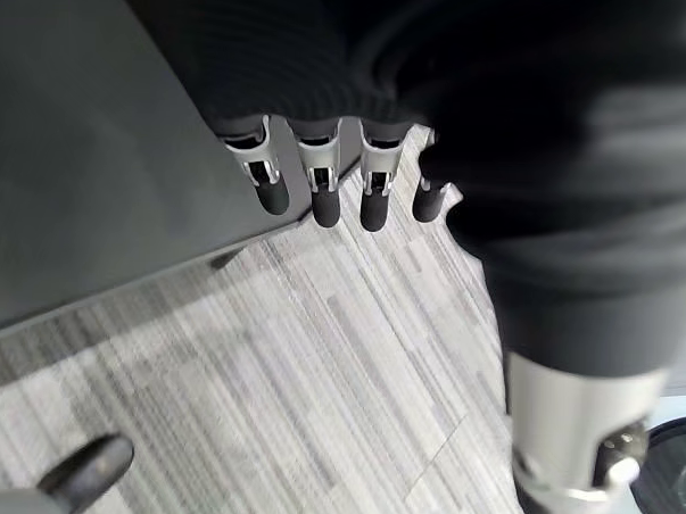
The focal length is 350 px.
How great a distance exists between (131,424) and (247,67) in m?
0.589

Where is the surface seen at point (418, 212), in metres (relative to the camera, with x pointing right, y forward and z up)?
(0.037, 0.174, 0.022)

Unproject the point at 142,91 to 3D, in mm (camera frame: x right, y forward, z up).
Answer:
(-94, 177, 78)

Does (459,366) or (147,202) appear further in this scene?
(459,366)

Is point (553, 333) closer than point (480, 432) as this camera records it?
Yes

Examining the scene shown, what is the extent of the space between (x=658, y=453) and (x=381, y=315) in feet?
2.136

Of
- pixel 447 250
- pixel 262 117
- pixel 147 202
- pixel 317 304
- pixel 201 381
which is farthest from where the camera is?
pixel 447 250

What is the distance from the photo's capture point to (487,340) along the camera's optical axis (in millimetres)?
1023

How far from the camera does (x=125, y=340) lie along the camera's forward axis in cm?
55.0

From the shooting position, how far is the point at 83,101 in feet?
0.542

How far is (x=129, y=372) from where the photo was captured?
0.535 m

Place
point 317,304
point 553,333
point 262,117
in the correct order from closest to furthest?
point 553,333
point 262,117
point 317,304

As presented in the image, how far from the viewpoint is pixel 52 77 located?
0.154 m

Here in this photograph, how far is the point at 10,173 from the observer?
0.565 feet

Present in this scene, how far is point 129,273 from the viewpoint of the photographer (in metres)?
0.339

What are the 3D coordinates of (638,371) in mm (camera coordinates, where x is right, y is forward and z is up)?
(52, 59, -20)

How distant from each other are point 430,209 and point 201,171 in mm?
167

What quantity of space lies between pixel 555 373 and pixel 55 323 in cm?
63.3

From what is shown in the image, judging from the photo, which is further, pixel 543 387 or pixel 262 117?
pixel 262 117

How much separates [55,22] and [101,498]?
0.553m

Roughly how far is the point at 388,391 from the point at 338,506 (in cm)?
23.7

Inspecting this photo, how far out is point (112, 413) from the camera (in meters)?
0.505

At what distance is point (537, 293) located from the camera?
2.37 inches
